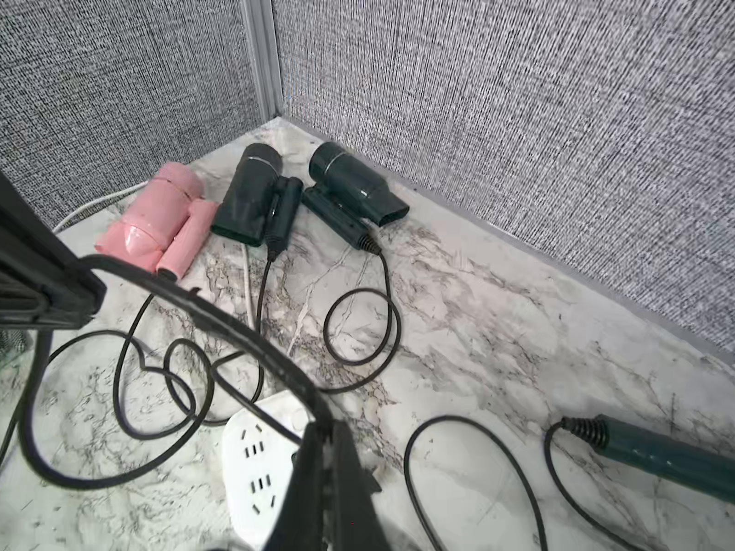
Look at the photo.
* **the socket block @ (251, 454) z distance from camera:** 26.1 cm
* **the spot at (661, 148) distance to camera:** 33.9 cm
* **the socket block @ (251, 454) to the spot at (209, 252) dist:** 26.9 cm
